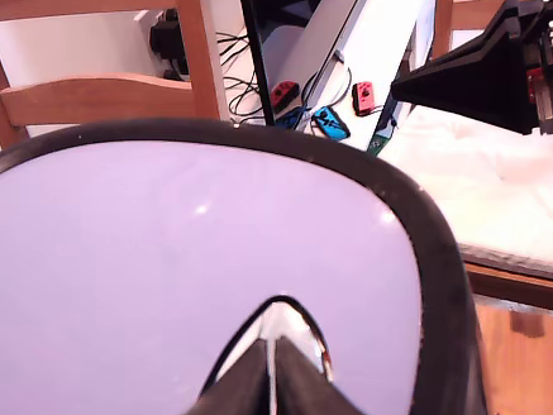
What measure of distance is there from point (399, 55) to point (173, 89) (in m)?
0.83

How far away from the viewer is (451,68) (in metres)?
0.35

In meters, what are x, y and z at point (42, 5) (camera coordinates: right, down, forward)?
(-0.280, -0.242, 0.682)

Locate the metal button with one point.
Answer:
(284,323)

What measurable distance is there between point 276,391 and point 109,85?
623mm

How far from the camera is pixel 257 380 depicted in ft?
0.35

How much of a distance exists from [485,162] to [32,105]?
0.64 metres

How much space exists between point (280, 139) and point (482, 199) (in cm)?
66.2

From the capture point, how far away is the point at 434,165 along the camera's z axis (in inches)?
35.04

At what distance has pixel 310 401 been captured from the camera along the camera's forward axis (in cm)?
9.8

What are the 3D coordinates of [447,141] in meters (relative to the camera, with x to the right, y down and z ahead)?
(0.272, -0.106, 0.935)

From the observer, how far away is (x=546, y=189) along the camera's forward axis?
2.656 feet

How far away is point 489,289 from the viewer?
0.74m

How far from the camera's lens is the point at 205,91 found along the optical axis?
656 mm

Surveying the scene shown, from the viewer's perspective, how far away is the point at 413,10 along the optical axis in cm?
151.2
